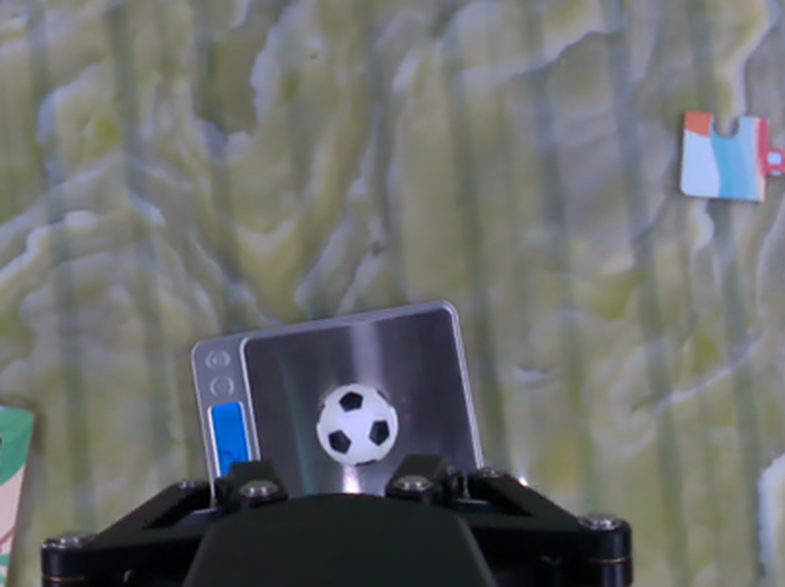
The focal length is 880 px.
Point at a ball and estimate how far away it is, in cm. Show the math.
Location: (359, 423)
Endpoints: (357, 384), (357, 464)
Apparent span = 464 - 384 = 80 px
Real span: about 3.6 cm
Depth = focal length * real span / apparent span = 880 * 3.6 / 80 = 39.6 cm
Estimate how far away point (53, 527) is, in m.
0.42
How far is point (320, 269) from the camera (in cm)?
42.6
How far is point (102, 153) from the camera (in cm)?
42.8
